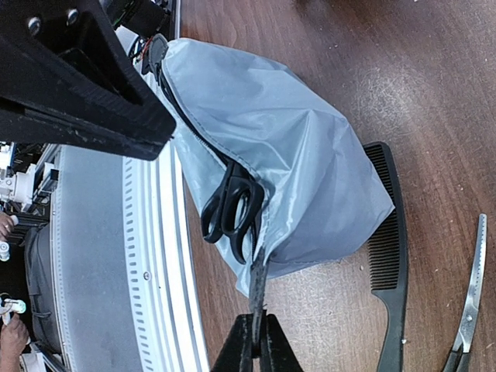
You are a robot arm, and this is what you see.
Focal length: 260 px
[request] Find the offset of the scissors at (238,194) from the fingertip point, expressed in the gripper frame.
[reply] 0.8 centimeters to the left, then 3.4 centimeters up, then 4.6 centimeters forward.
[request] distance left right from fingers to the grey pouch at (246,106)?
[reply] 0.4 centimeters to the left.
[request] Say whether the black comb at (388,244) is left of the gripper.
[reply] No.
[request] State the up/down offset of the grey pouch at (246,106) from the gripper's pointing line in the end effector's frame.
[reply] 7.2 centimeters up.
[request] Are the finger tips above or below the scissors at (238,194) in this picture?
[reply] Below.
